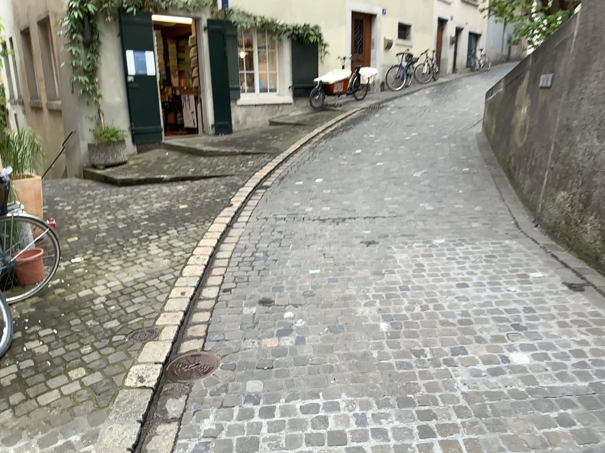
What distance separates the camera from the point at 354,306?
3.39 m

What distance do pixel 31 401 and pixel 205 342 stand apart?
38.0 inches

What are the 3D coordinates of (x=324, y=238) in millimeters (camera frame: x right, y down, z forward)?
(248, 109, 4723)

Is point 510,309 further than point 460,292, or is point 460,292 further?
point 460,292

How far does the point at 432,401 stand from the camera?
240 centimetres

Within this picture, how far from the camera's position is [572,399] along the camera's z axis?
2.37 m

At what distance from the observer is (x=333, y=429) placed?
7.38 feet

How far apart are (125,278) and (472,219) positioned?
329 centimetres

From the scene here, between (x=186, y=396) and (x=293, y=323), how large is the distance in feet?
2.93

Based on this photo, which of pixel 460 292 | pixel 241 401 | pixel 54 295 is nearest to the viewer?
pixel 241 401

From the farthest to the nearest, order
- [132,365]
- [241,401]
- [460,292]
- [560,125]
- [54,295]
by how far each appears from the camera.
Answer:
[560,125]
[54,295]
[460,292]
[132,365]
[241,401]

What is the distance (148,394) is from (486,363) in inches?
69.5

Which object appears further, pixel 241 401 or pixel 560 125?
pixel 560 125

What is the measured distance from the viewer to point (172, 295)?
3.61 meters

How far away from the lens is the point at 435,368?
8.73 ft

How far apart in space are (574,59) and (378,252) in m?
2.21

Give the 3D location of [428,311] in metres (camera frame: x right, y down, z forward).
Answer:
(0.85, 0.55, 3.26)

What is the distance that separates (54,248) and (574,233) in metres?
4.50

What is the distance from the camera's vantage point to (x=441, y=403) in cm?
238

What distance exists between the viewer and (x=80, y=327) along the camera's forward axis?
10.6 feet

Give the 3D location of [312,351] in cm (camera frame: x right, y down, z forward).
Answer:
(8, 72, 289)

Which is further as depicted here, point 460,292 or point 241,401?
point 460,292

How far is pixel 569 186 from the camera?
401 centimetres
